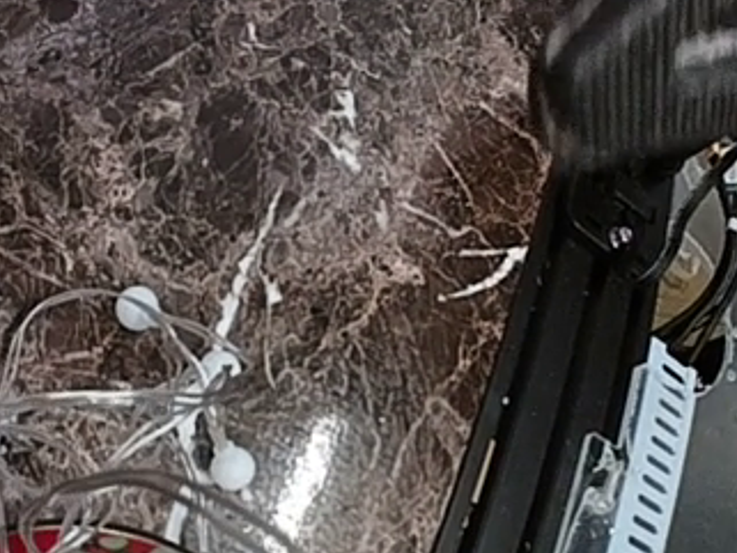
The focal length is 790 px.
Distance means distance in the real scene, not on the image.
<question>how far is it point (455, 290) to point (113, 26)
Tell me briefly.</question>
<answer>Somewhere around 18.8 cm.</answer>
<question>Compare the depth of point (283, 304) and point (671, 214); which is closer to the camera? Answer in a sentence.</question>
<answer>It looks like point (283, 304) is nearer.</answer>
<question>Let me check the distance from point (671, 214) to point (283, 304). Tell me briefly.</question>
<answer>approx 25.4 cm</answer>
